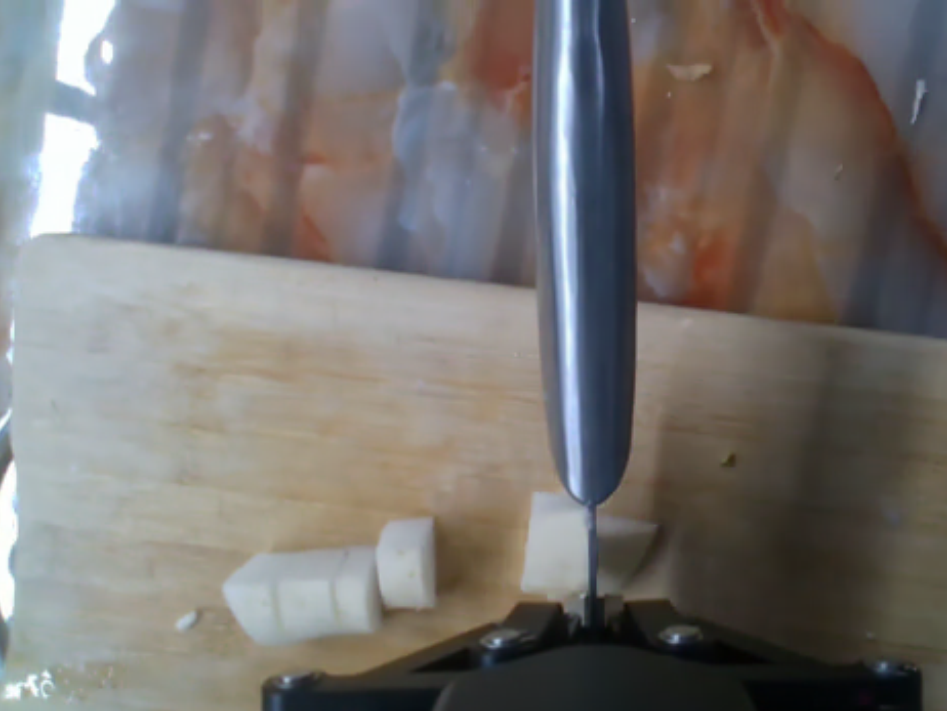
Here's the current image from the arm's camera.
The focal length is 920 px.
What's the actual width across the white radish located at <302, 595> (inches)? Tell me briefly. The white radish located at <302, 595>: about 1.0 inches.
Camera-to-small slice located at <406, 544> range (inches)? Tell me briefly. That's 11.2 inches.
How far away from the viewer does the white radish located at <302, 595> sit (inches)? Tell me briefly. It's about 11.0 inches away.
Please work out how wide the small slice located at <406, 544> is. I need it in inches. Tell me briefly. Best guess: 0.6 inches.
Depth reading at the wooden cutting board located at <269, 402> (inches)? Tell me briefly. Close to 12.0 inches.
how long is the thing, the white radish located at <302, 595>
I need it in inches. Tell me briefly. Around 1.8 inches long.
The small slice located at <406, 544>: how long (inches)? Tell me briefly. close to 1.0 inches
